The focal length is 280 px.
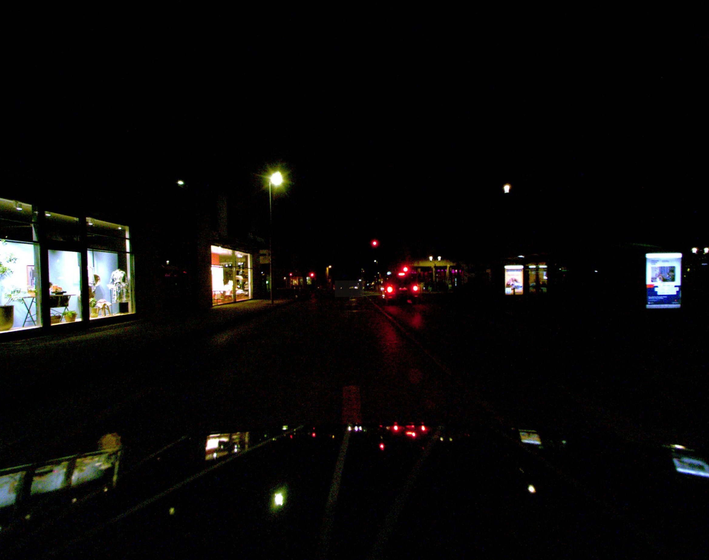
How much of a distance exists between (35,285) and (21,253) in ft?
3.02

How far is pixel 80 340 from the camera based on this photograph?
743cm

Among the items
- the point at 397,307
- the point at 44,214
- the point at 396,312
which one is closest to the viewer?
the point at 44,214

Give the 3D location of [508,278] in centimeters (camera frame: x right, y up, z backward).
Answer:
(1002, 12, -1781)

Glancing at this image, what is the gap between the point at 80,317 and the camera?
29.5ft

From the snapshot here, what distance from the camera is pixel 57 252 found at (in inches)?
300

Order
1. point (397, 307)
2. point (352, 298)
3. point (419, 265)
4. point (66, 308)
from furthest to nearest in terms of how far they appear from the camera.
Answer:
1. point (419, 265)
2. point (352, 298)
3. point (397, 307)
4. point (66, 308)

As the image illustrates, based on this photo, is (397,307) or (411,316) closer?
(411,316)

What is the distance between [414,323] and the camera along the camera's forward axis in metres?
10.3

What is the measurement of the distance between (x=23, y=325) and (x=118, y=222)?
13.0 ft

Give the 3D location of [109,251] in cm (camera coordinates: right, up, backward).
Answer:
(-987, 116, -1111)

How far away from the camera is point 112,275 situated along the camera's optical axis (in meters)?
10.2

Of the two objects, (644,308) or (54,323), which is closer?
(54,323)

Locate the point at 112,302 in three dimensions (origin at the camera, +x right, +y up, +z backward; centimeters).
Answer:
(-854, -82, -972)

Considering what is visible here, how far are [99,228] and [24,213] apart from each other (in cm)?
246

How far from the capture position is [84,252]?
837 cm

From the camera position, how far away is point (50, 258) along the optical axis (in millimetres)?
8237

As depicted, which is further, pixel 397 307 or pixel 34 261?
pixel 397 307

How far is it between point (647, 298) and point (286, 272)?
49394 mm

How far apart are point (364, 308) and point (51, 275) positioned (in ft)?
41.3

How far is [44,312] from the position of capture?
729 cm

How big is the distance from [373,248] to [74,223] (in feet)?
92.4

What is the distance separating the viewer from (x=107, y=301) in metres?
9.99
